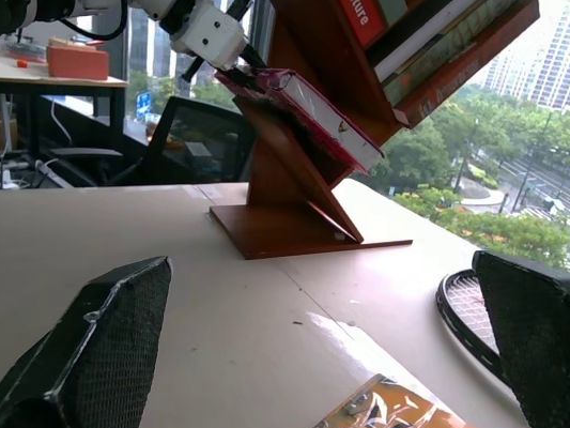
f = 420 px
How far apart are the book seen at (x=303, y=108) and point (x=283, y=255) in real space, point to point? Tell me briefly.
The vector from the book seen at (x=303, y=108) to point (x=283, y=255) has a length of 8 in.

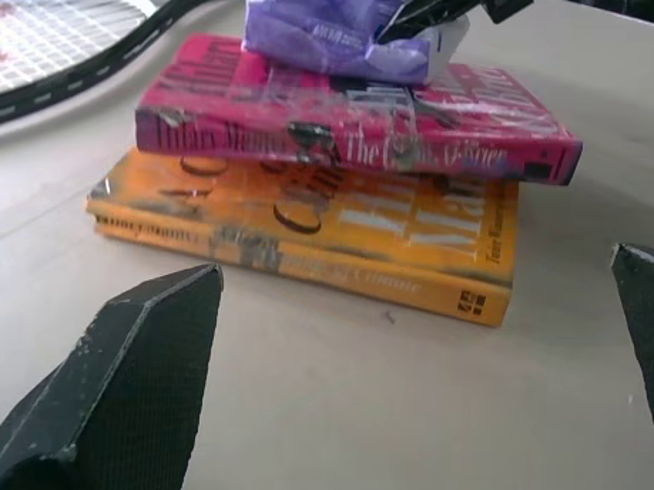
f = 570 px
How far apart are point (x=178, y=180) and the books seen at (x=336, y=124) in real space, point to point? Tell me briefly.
The vector from point (x=178, y=180) to the books seen at (x=336, y=124) has a length of 4 in.

